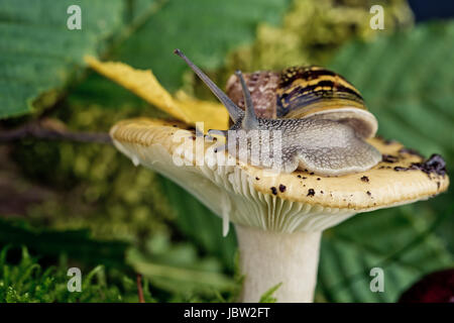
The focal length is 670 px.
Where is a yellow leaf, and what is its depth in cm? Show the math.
Position in the image: (162, 96)
Opposite edges: (85, 58), (227, 125)
Size in the image = sqrt((227 - 85)**2 + (125 - 58)**2) = 157 px
True size ~ 4.4 cm
Depth = focal length * true size / size in the image = 670 * 4.4 / 157 = 18.8 cm
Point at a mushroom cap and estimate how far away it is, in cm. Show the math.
Position in the image: (282, 188)
Opposite edges: (116, 145), (443, 191)
Size in the image = sqrt((443 - 116)**2 + (191 - 145)**2) = 330 px
True size ~ 8.2 cm
Depth = focal length * true size / size in the image = 670 * 8.2 / 330 = 16.6 cm
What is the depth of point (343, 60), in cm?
26.8
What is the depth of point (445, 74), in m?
0.257
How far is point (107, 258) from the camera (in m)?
0.214
